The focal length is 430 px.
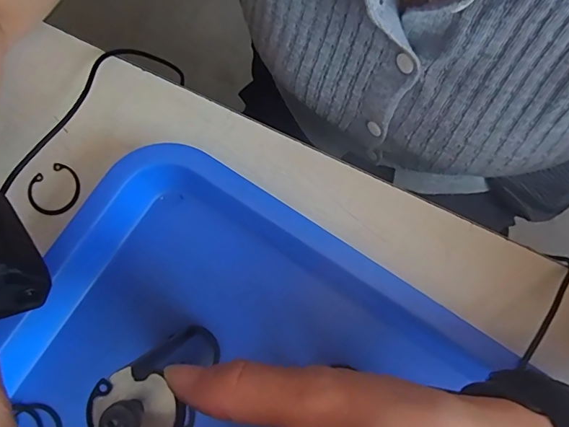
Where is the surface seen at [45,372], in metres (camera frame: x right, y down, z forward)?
(-0.156, 0.104, 0.272)

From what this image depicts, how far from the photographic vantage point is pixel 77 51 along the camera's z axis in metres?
0.31

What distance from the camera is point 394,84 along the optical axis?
24.7cm

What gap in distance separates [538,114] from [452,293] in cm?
12.7

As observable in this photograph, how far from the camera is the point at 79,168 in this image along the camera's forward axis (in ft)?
0.96

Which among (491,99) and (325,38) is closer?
(491,99)

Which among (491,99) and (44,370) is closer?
(491,99)

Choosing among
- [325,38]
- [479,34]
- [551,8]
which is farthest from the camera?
[325,38]

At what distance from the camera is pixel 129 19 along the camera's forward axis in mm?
966

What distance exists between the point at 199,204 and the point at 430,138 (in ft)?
0.51

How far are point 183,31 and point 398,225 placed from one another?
99.0 centimetres

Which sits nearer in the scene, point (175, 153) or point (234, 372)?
point (234, 372)

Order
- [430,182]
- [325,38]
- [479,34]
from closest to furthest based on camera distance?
1. [479,34]
2. [325,38]
3. [430,182]

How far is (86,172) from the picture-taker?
29.3 centimetres

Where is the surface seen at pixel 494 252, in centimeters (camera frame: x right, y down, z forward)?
(14.2, 2.6, 29.6)

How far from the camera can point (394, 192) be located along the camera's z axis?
0.980ft

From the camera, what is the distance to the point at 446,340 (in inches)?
9.98

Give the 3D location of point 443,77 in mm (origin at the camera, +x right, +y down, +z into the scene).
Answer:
(84, -72, 229)

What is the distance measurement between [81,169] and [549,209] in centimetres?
44.3

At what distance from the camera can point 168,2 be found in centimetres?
102.8

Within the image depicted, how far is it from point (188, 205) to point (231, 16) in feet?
3.44

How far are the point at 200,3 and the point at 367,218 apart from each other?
1.02 meters

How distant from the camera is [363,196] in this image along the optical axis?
298 mm
